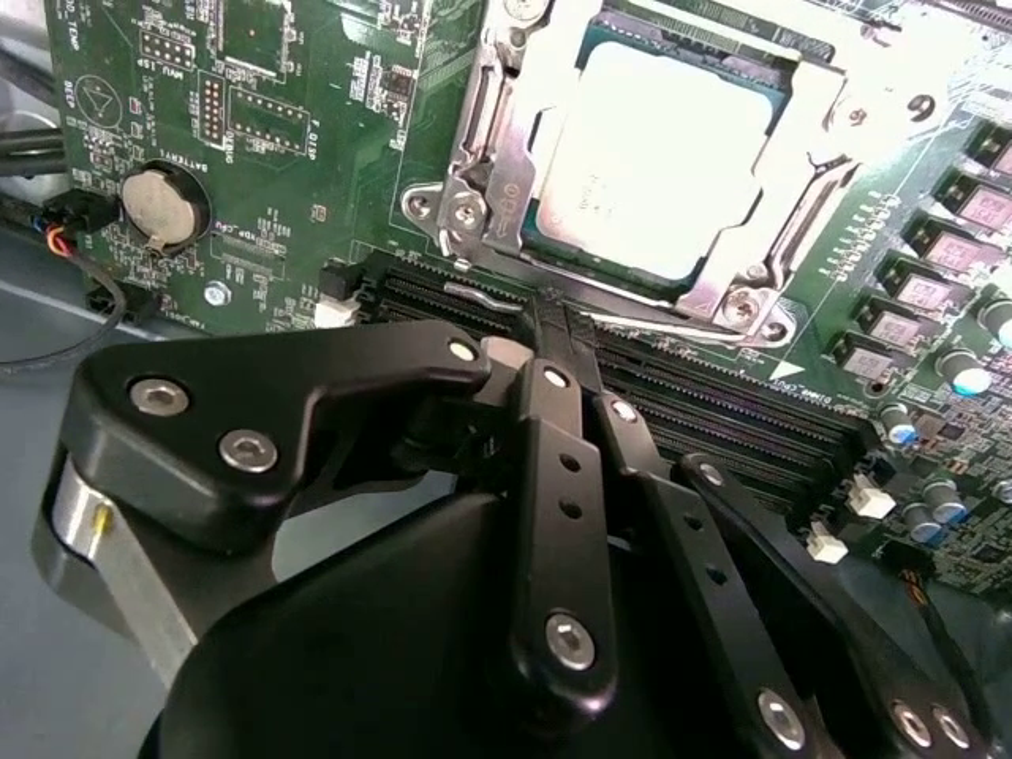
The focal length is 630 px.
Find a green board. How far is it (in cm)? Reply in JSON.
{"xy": [239, 95], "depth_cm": 14.8}
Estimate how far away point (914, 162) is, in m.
0.130
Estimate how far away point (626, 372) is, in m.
0.169
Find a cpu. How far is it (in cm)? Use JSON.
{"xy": [672, 151], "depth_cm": 13.1}
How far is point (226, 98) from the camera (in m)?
0.149
